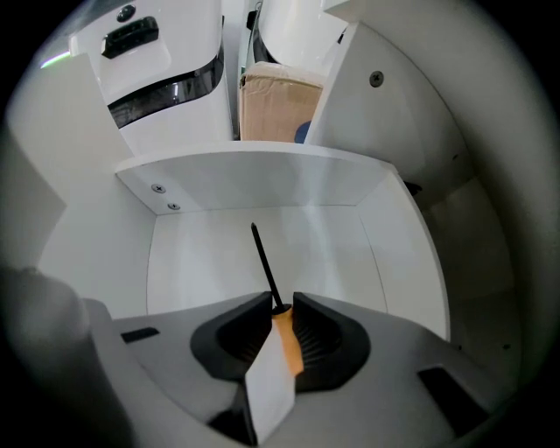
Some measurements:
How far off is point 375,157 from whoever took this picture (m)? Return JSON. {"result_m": 0.129}
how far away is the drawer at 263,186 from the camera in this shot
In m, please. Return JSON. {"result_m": 0.128}
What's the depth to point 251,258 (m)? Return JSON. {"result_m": 0.135}
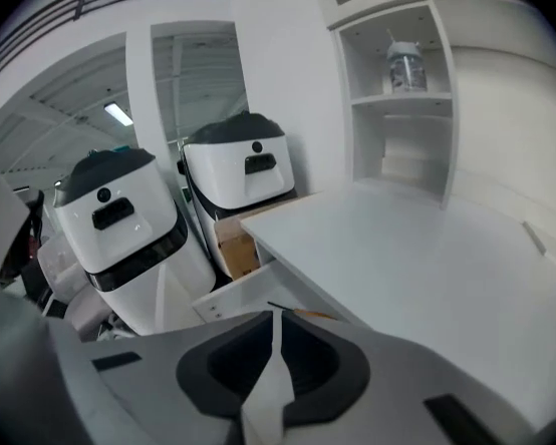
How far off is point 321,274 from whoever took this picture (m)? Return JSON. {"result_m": 0.168}
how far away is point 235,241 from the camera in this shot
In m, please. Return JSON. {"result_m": 0.435}
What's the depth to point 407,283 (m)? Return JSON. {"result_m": 0.127}
